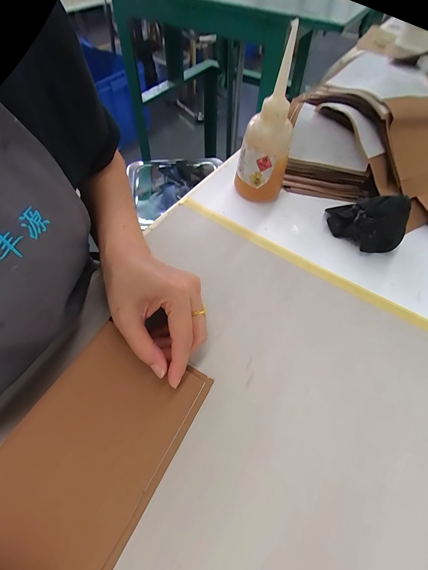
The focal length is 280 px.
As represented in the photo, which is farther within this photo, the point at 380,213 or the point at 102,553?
the point at 380,213

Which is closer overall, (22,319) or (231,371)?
(22,319)

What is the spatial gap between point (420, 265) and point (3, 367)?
42.1cm

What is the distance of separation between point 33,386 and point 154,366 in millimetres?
115

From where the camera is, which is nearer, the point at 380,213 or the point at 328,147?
the point at 380,213

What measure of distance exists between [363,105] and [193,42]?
220.3 centimetres

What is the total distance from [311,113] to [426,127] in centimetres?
15.1

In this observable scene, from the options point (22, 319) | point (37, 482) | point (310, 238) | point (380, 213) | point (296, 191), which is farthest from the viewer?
point (296, 191)

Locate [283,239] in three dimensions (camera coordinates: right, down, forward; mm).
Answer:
(98, -64, 399)

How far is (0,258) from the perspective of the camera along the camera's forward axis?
0.17 metres

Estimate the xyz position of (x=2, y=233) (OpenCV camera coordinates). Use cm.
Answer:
(-12.7, -3.1, 17.1)

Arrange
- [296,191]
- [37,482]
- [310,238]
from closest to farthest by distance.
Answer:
1. [37,482]
2. [310,238]
3. [296,191]

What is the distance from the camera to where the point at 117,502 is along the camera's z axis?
0.21m

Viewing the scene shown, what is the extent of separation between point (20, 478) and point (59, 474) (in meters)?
0.03

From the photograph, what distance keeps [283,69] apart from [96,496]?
422 mm

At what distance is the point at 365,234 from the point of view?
32.9cm

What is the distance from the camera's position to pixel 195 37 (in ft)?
6.14

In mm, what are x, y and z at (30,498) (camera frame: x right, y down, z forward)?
(-131, 152, 203)

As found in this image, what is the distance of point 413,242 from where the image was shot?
0.35m

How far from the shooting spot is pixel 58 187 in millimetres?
199

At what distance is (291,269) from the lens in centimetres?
33.9

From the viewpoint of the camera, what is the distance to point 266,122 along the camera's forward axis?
1.091 feet

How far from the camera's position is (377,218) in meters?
0.31
